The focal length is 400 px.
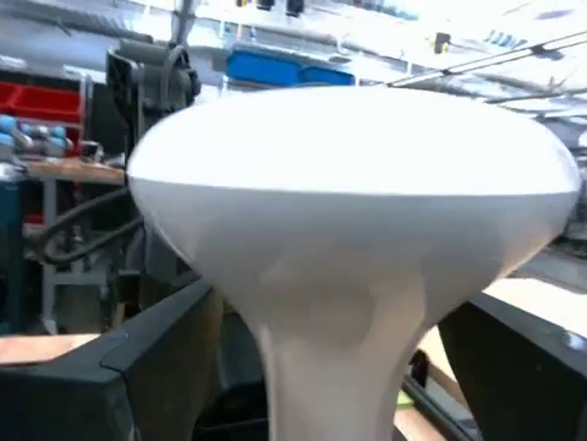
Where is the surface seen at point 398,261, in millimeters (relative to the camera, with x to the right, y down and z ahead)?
(17, 7, 65)

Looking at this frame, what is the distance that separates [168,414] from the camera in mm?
70

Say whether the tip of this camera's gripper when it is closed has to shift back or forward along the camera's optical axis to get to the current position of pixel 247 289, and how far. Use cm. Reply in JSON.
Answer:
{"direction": "back", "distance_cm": 3.6}

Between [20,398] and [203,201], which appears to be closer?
[20,398]

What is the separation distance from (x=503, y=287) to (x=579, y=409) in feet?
3.858

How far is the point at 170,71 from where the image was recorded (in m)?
0.375

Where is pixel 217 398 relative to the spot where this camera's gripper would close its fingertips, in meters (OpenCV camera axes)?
(-0.047, 0.065, 0.076)

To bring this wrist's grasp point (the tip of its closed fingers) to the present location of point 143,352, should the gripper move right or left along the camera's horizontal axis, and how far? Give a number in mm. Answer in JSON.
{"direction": "left", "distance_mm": 35}

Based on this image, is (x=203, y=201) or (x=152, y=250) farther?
(x=152, y=250)

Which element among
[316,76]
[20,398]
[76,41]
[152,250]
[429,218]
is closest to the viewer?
[20,398]

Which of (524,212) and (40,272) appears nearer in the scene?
(524,212)

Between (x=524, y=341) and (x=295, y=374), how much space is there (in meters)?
0.043

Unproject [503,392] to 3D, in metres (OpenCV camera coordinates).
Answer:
(0.041, 0.034, 0.077)

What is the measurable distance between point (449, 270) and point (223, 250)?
3.9 cm

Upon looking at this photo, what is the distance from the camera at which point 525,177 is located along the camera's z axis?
0.215 feet

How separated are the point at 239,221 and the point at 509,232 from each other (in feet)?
0.148

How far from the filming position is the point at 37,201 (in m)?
2.163

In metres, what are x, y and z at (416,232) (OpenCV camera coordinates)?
(0.020, 0.002, 0.063)

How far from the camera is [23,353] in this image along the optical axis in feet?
1.790

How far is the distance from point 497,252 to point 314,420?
0.161 feet

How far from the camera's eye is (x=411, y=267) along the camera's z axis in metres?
0.066

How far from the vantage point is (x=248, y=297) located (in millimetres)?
74

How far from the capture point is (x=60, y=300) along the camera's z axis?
218.3 centimetres

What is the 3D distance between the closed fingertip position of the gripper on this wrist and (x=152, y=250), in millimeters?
159

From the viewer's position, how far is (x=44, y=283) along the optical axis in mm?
2088

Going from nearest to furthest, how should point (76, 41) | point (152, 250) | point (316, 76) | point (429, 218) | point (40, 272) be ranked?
point (429, 218) < point (152, 250) < point (40, 272) < point (316, 76) < point (76, 41)
